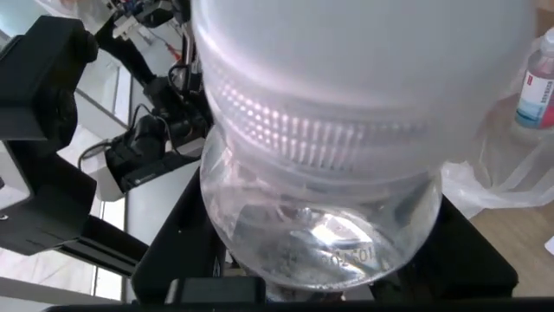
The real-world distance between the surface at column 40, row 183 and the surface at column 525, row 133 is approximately 0.667 meters.
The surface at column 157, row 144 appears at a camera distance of 0.542 meters.
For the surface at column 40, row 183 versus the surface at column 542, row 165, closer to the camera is the surface at column 40, row 183.
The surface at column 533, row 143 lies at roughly 0.470 meters from the camera.
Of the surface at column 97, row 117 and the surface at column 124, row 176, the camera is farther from the surface at column 97, row 117.
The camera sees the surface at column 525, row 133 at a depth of 0.484 meters.
